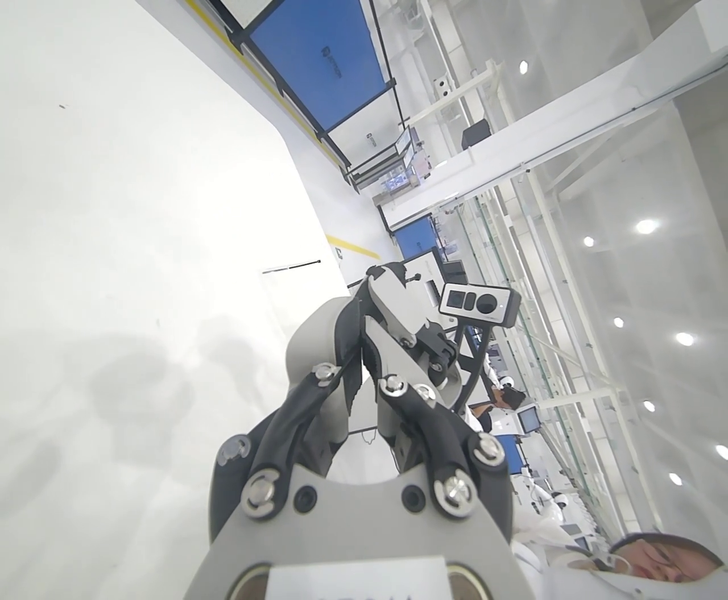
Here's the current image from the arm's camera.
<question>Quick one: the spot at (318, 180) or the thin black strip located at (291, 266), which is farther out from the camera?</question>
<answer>the spot at (318, 180)</answer>
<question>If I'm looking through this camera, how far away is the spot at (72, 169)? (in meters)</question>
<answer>0.177 m</answer>
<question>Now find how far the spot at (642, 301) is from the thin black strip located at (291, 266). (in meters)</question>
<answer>4.294 m</answer>
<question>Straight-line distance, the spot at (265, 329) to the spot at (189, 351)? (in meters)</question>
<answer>0.094 m</answer>
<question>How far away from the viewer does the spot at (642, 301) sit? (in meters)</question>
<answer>2.962 m</answer>
